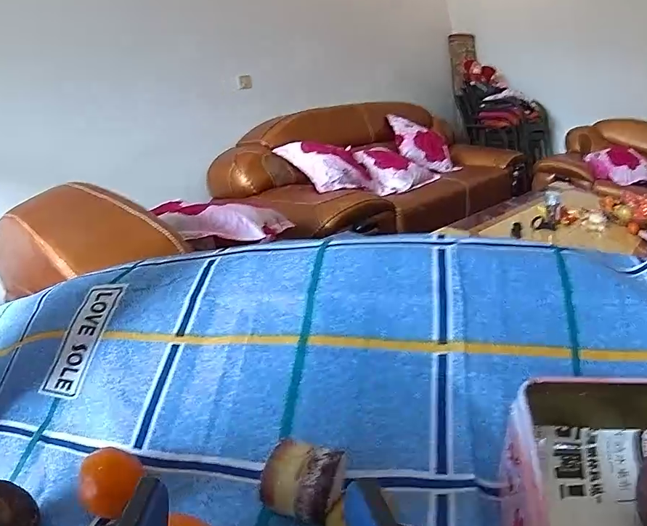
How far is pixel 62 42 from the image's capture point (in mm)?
1763

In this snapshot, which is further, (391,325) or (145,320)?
(145,320)

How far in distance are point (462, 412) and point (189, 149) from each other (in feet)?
7.895

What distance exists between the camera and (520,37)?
11.479 feet

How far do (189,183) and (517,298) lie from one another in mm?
2364

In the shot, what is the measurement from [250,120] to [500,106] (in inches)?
83.49

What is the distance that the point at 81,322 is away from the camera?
0.284 m

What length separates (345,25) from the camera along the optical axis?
3.014m

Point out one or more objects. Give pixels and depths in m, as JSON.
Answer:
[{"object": "box", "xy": [531, 452], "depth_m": 0.133}, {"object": "blue cloth", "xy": [394, 308], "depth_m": 0.254}]

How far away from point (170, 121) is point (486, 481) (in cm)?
243.1

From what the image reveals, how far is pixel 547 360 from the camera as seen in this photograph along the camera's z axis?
0.217 m

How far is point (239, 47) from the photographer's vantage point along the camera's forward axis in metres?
2.478

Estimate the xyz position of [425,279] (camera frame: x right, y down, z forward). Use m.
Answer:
(0.061, 0.008, 0.263)

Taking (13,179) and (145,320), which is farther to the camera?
(13,179)

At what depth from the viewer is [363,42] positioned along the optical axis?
315.5 centimetres

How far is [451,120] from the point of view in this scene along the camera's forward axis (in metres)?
3.966

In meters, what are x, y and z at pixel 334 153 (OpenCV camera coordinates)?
(0.067, -0.565, 2.255)
